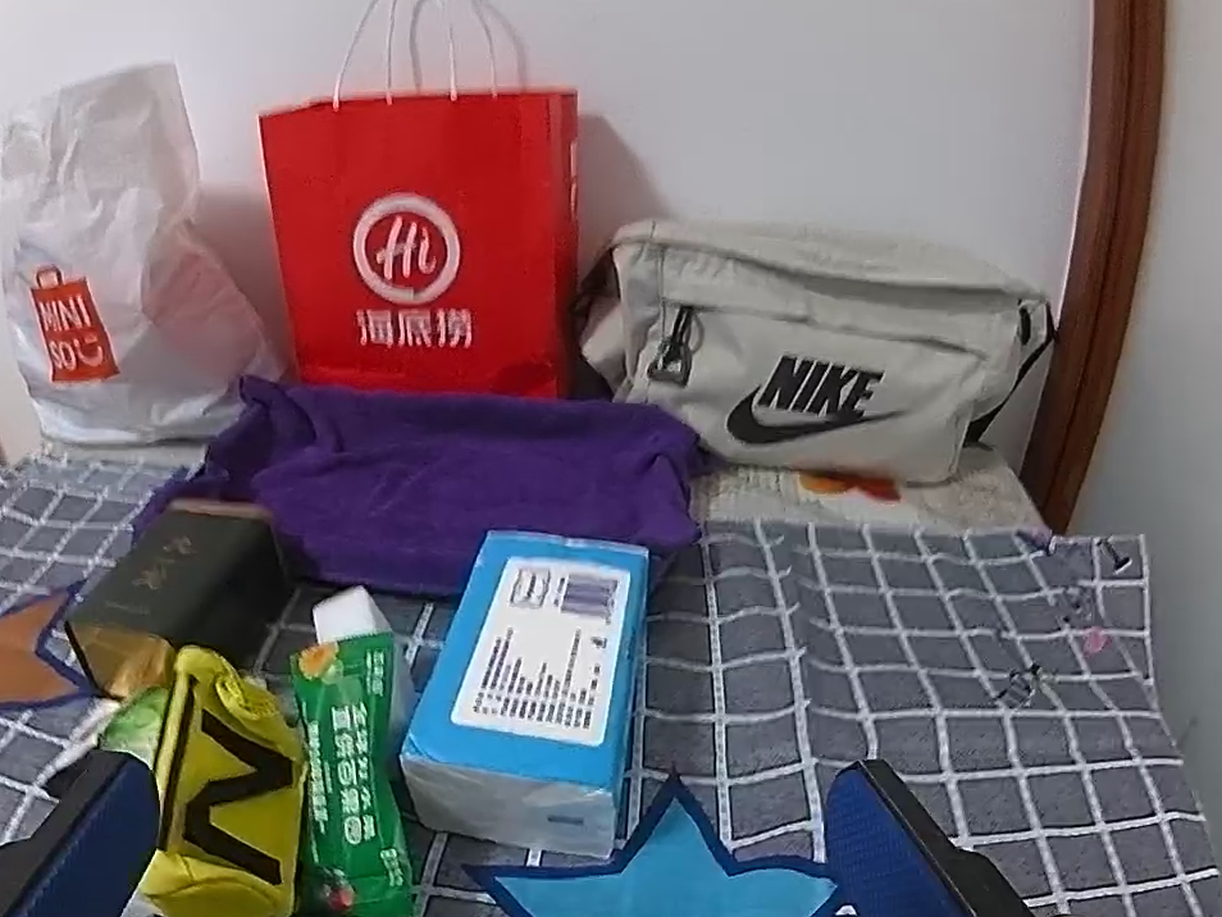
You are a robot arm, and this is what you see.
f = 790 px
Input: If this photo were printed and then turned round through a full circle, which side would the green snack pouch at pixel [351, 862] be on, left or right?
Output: Left
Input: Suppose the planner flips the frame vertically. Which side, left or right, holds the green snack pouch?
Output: Left
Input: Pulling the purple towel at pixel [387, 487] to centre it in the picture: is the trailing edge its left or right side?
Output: Left
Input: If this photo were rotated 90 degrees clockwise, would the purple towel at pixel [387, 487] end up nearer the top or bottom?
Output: Top
